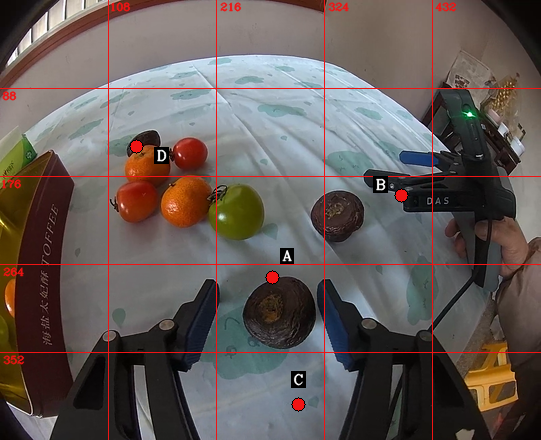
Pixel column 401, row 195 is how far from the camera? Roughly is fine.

About 14 centimeters.

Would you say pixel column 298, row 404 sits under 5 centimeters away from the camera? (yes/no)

No

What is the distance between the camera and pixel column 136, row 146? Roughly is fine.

I'd say 15 centimeters.

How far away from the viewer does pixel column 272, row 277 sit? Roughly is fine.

Close to 14 centimeters.

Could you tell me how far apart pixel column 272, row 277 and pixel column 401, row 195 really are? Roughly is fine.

~12 centimeters

